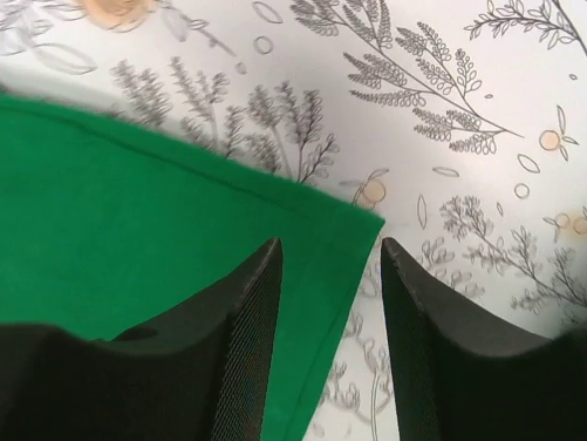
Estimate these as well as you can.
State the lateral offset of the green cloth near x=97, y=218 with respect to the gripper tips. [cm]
9.0 left
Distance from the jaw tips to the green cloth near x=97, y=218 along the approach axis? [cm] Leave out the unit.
2.3
